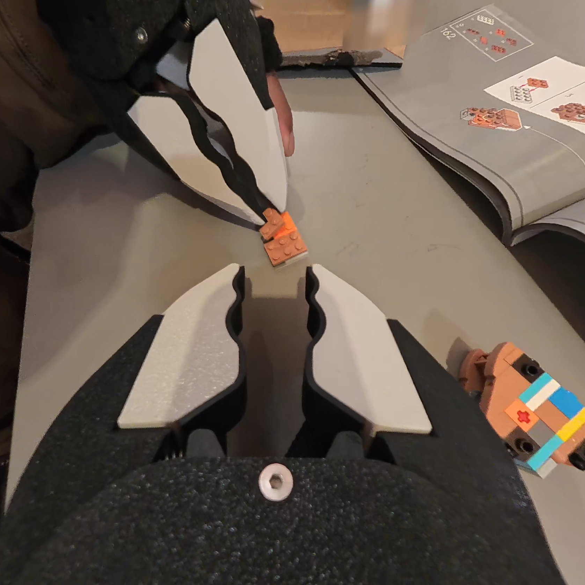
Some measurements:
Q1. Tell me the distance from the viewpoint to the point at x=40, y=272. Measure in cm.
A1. 20 cm

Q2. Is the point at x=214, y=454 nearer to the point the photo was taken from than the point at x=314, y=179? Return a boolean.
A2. True

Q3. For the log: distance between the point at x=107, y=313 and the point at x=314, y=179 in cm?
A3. 17 cm

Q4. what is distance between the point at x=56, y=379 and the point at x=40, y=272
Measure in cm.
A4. 8 cm

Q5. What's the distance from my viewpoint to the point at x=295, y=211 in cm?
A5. 20 cm

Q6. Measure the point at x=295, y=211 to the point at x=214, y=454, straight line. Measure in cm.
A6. 17 cm

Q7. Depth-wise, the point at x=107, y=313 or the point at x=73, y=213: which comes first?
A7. The point at x=107, y=313

